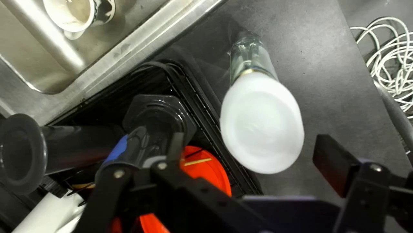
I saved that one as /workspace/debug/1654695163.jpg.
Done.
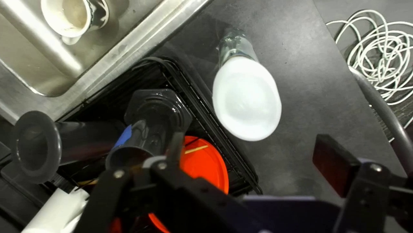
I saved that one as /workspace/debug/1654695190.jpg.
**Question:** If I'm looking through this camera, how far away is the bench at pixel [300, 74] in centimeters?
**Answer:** Looks like 37.7 centimetres.

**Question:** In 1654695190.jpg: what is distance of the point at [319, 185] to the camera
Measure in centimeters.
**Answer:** Its depth is about 46.3 centimetres.

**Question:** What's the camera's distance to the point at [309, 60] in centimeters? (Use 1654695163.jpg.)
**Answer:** The camera is 32.7 centimetres from the point at [309, 60].

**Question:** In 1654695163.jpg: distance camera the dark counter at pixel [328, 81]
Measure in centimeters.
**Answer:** Estimated at 33.5 centimetres.

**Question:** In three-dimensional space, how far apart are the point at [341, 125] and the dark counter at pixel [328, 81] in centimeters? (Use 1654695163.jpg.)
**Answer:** Roughly 7.6 centimetres in a straight line.

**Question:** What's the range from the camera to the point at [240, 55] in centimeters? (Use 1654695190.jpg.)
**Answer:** 19.1 centimetres, roughly.

